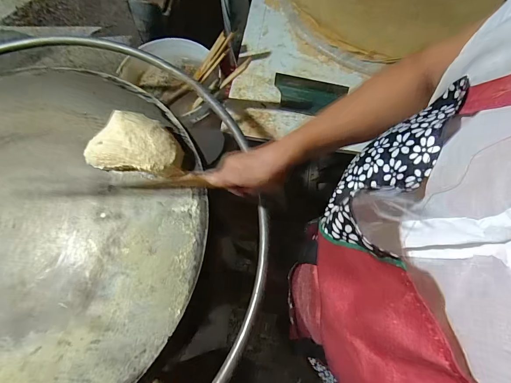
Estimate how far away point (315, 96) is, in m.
0.801
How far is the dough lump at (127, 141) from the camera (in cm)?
51.2
